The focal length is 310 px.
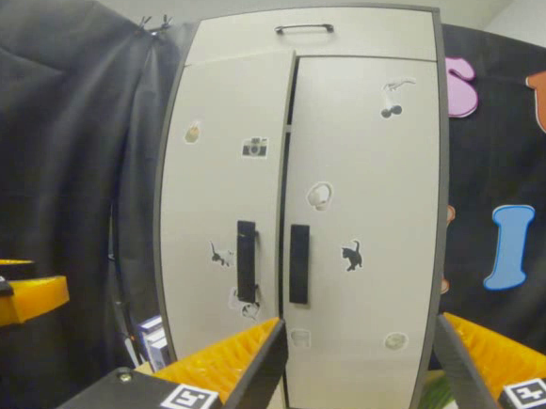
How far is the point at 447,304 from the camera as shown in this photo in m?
0.77

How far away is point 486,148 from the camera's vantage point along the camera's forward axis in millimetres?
705

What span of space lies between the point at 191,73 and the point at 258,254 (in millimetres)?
433

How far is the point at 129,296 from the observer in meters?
0.96

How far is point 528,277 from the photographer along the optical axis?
689 millimetres

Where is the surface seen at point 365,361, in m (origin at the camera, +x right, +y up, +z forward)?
(0.149, -0.332, 0.470)

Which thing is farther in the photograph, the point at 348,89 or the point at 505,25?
the point at 505,25

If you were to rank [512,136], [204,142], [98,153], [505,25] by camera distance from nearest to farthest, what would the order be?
[204,142] < [512,136] < [98,153] < [505,25]

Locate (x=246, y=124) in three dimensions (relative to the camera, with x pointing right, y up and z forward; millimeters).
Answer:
(-54, 162, 534)

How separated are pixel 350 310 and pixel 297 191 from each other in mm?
250

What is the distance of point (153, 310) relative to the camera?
956mm

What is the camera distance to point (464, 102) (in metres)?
0.71

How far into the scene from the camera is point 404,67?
1.490 feet

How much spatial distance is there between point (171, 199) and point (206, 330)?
297mm

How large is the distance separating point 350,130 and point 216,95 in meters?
0.27

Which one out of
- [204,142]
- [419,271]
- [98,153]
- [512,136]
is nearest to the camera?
[419,271]

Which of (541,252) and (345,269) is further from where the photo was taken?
(541,252)

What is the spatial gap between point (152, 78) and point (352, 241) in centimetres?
96.6

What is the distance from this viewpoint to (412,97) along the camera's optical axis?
44.9 centimetres

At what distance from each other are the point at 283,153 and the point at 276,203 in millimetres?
98

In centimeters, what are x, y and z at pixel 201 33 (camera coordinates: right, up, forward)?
(-19.1, 42.6, 57.4)

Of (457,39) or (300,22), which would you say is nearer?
(300,22)

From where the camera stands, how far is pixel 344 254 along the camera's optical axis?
18.97 inches
